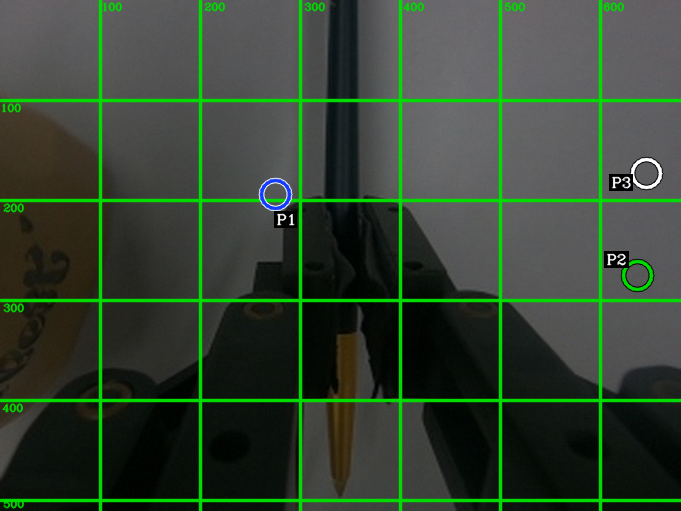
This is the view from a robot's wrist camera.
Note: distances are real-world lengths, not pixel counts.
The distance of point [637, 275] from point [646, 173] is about 27 millimetres.
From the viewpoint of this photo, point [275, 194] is 120 millimetres away.
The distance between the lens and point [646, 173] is 124 millimetres.
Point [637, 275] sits 126 millimetres from the camera.
